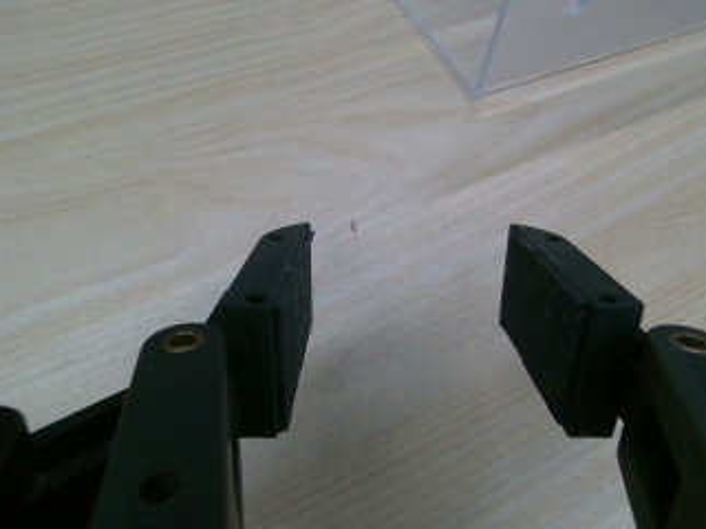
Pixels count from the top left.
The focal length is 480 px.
Question: Tell me the distance between the camera and pixel (x=471, y=349). Tell me briefly.
Answer: 5.0 inches from the camera.

Question: Tell me the distance between the camera and pixel (x=546, y=135). Tell me briefly.
Answer: 6.4 inches from the camera.

Question: Tell me the distance between the camera and pixel (x=543, y=184). Tell me briefly.
Answer: 6.0 inches from the camera.

Question: Tell me the distance between the camera and pixel (x=638, y=146). Tell me briefly.
Answer: 6.4 inches from the camera.

Question: Tell me the distance between the camera and pixel (x=76, y=102). Tell me briefly.
Answer: 6.5 inches from the camera.

Question: Tell me the distance between the camera and pixel (x=334, y=197). Tell me briefly.
Answer: 5.9 inches from the camera.

